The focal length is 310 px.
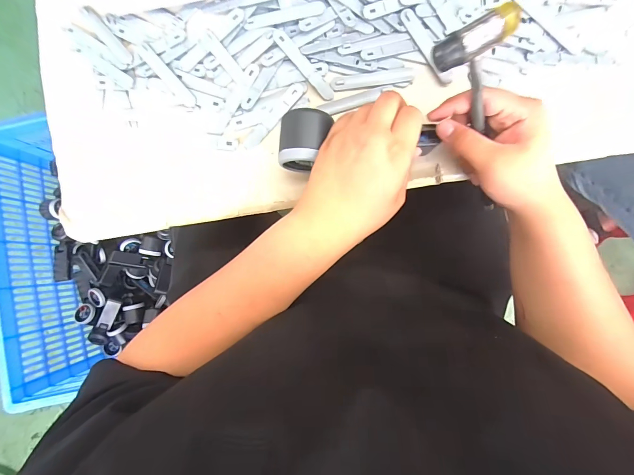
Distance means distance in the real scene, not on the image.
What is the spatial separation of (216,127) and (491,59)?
32.0 centimetres

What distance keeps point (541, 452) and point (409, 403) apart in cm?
7.8

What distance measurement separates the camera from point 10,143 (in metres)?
0.77

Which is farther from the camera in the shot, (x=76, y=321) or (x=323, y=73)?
(x=76, y=321)

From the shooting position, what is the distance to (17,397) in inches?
27.56

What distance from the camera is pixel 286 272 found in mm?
271

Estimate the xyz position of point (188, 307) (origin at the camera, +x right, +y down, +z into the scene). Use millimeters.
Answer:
(-126, 69, 304)

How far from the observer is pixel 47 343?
803mm

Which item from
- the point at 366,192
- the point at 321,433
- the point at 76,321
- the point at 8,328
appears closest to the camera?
the point at 321,433

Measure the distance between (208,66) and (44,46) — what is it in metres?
0.19

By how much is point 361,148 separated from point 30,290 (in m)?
0.94

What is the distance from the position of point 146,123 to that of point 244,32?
15.6cm

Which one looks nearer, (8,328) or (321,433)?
(321,433)

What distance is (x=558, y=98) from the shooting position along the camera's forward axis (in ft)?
1.12

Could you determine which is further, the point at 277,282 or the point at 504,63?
the point at 504,63

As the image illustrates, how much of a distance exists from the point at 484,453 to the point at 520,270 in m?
0.21

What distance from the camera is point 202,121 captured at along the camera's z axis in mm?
361

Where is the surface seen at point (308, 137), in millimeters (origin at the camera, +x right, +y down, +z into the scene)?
(-9, -102, 313)

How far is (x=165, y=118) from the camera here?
360mm

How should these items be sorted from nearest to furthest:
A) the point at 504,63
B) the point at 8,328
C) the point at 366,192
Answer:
the point at 366,192, the point at 504,63, the point at 8,328

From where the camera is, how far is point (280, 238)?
0.915ft

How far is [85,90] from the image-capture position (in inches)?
14.19

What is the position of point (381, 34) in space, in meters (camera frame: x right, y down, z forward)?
(0.073, -0.230, 0.351)
